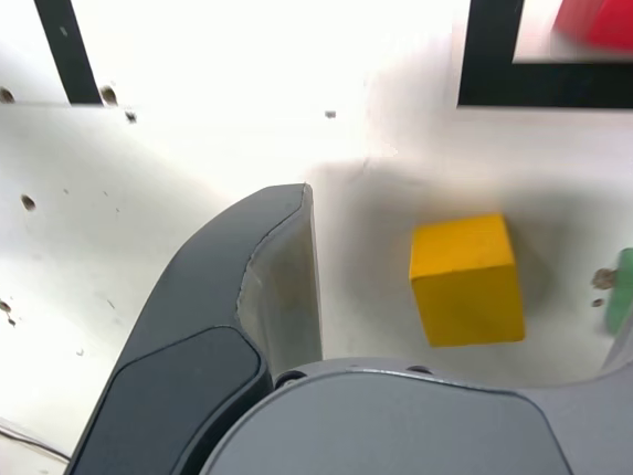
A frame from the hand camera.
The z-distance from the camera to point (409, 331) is 24.4 cm.
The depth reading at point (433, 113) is 17.8 cm.
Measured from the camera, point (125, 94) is 20.5 cm away.
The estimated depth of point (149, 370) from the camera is 7.0 cm.
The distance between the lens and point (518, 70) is 16.3 cm.
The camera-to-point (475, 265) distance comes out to 17.0 cm.
